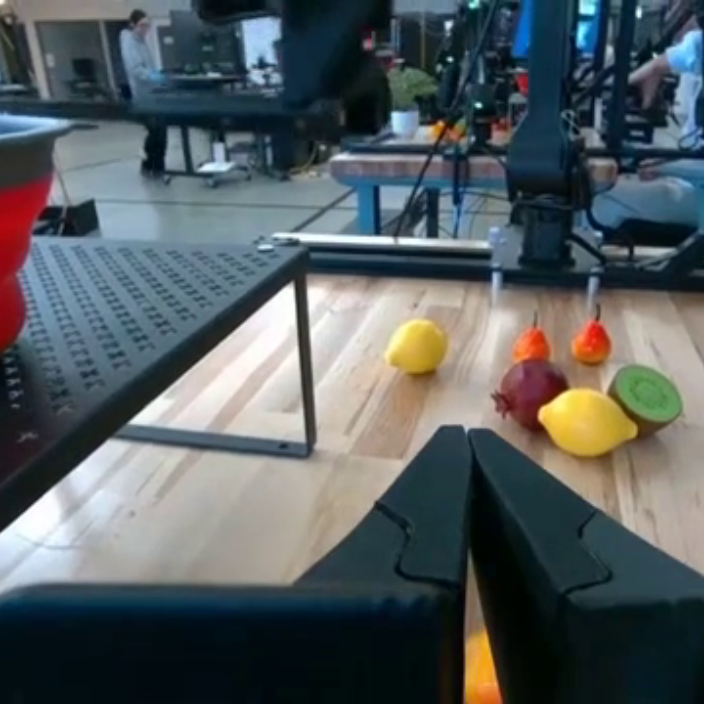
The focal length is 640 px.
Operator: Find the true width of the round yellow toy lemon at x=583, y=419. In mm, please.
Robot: 46 mm.
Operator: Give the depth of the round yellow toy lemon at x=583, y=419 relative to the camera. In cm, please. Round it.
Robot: 40 cm.
